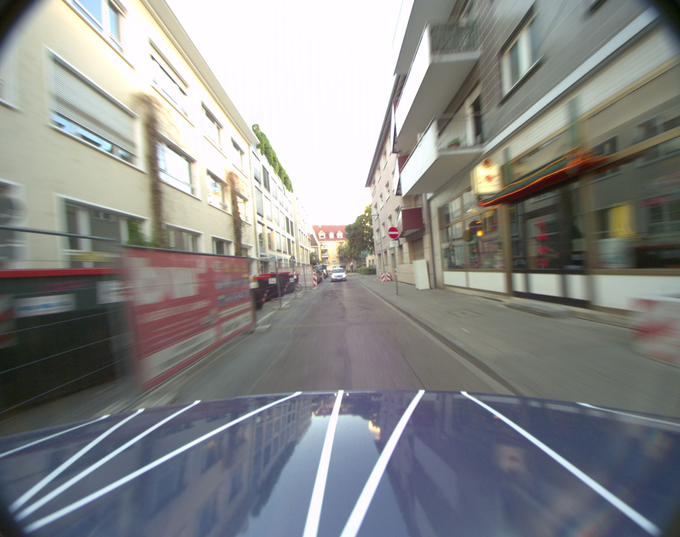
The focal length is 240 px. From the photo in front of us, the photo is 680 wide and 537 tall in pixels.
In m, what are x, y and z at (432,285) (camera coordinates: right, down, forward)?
(4.41, 0.71, 11.54)

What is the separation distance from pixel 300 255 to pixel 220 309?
3941 cm

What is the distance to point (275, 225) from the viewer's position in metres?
27.7

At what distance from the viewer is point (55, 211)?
6.16m

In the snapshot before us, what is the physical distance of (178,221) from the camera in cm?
1091

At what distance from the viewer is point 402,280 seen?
57.2 ft

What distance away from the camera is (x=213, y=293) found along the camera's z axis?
4522 millimetres

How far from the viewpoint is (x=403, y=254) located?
17257 millimetres

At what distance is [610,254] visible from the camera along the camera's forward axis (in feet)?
13.2

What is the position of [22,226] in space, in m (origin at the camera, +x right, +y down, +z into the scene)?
(-7.39, -1.03, 5.54)

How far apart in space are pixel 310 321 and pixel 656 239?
768cm

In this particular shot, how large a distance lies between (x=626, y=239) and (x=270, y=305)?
12405 millimetres

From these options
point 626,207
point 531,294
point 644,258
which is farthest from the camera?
point 531,294

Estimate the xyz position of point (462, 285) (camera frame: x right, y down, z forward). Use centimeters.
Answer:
(457, 53, 902)

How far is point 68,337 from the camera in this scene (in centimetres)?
301

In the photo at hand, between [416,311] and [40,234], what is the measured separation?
10206mm

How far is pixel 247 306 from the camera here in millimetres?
5911

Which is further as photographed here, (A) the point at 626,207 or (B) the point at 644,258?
(B) the point at 644,258

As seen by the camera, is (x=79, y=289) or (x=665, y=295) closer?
(x=79, y=289)

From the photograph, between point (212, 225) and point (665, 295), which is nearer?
point (665, 295)

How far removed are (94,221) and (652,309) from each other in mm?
15236

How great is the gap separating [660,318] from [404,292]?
33.3 feet

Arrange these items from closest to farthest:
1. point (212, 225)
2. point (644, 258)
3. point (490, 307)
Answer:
point (644, 258) < point (490, 307) < point (212, 225)
